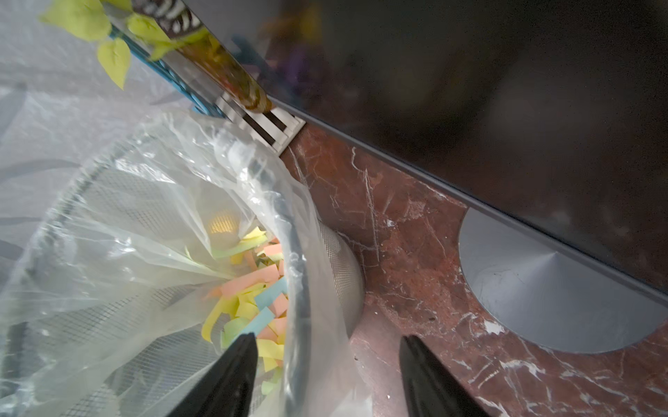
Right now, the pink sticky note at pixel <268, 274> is 23.7 cm from the gripper tips.
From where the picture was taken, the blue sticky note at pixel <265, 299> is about 31.3 cm away.
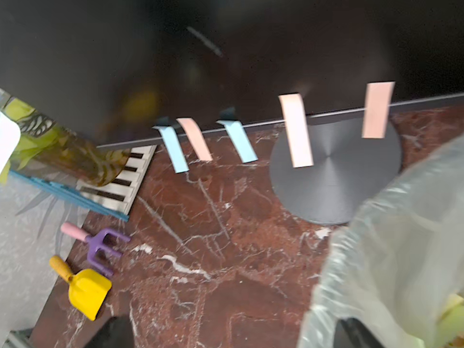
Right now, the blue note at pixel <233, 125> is 29.4 cm from the gripper tips.
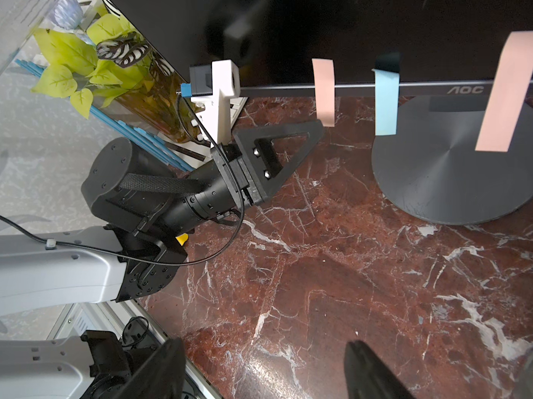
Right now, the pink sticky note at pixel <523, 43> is 23.1 cm from the gripper tips.
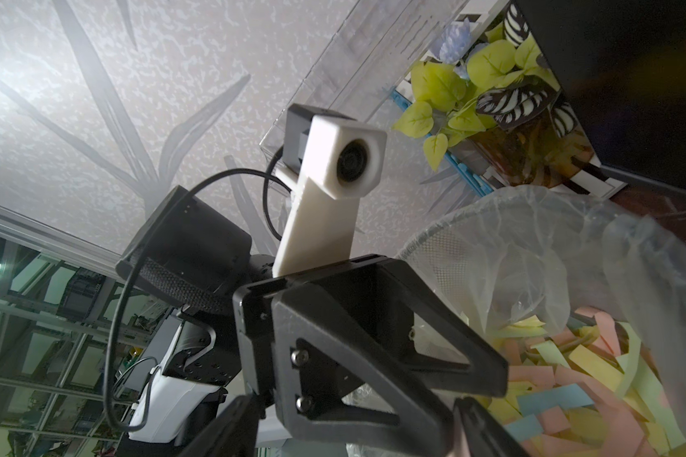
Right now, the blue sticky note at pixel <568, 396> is 30.6 cm from the gripper tips.
